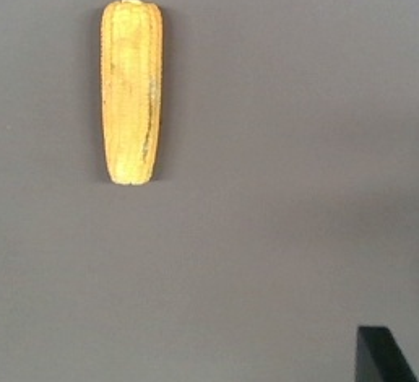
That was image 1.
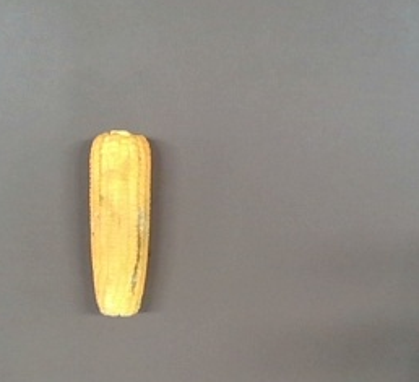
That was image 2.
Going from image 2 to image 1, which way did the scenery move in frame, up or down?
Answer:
up
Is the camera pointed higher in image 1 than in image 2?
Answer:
no
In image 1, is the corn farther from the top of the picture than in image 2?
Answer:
no
